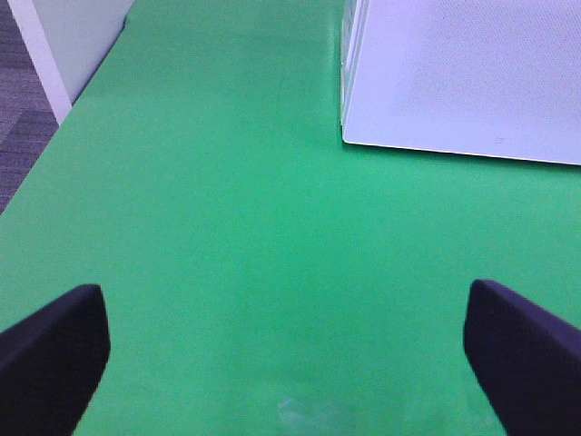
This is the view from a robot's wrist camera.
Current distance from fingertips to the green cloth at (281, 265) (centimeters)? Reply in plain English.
I'd put it at 32.1 cm.
